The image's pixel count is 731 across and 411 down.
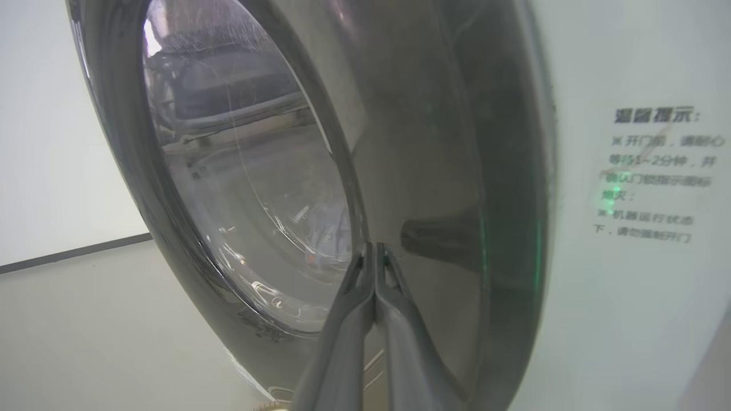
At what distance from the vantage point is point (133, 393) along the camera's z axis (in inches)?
24.02

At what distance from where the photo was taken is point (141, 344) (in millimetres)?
746

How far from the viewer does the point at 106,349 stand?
0.74 meters

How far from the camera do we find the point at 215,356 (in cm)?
68.0

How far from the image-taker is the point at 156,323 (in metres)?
0.82

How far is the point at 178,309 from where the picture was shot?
870mm

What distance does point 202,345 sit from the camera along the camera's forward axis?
724 mm

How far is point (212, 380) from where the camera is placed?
24.18 inches
